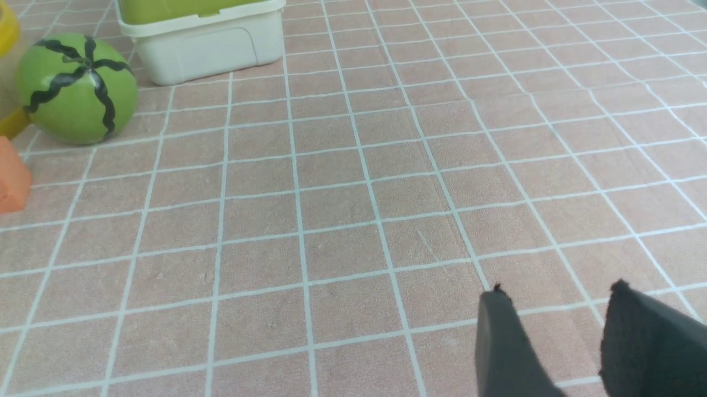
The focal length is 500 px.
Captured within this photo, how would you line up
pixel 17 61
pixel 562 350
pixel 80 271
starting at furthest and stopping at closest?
1. pixel 17 61
2. pixel 80 271
3. pixel 562 350

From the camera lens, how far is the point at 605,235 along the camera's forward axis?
277 millimetres

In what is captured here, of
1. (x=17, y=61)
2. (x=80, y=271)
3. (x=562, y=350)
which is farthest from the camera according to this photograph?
(x=17, y=61)

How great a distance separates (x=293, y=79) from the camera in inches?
17.35

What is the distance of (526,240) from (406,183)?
85mm

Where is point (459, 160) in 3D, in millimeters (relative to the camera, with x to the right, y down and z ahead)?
(65, -32, 338)

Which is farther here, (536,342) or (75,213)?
(75,213)

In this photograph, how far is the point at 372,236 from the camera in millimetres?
292

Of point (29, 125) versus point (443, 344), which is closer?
point (443, 344)

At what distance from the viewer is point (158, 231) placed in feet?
1.018

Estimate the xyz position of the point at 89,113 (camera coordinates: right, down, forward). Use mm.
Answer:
(-189, -65, 347)

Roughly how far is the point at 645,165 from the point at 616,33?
19.4 cm

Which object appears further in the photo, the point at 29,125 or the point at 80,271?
the point at 29,125

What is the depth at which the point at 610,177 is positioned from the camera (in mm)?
312

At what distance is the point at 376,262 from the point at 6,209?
24.6 cm

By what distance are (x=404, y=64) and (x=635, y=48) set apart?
197mm

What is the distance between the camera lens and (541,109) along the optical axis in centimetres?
37.4

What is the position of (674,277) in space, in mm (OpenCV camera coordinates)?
(156, 35, 253)

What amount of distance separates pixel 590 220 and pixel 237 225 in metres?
0.208

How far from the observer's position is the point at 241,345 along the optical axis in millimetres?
245

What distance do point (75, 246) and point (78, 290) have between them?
0.124 feet

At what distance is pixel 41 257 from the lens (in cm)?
30.2

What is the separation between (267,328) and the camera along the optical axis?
9.89 inches
